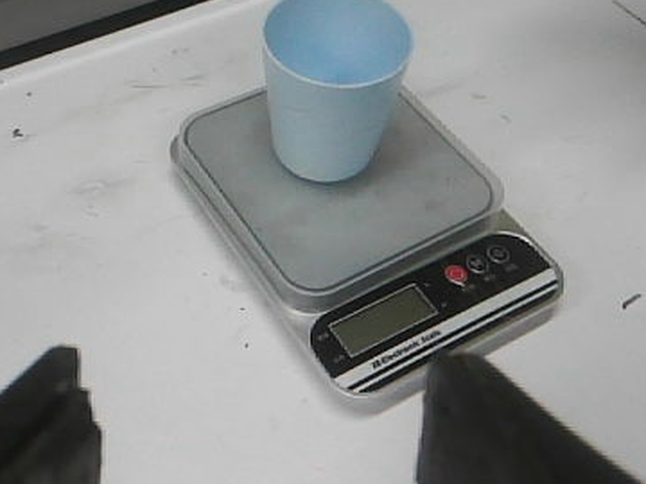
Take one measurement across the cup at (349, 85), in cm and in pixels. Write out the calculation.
Physical size ≈ 6.5 cm
Edge pixels: (266, 85), (399, 85)
Size in the image = 399 - 266 = 133 px
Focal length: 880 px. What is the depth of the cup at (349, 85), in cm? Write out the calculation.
Depth = focal length * physical size / size in the image = 880 * 6.5 / 133 = 43.0 cm
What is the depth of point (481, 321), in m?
0.448
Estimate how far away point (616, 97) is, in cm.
59.0
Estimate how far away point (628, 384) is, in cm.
44.9
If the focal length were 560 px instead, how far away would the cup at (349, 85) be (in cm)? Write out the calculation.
Depth = focal length * physical size / size in the image = 560 * 6.5 / 133 = 27.4 cm
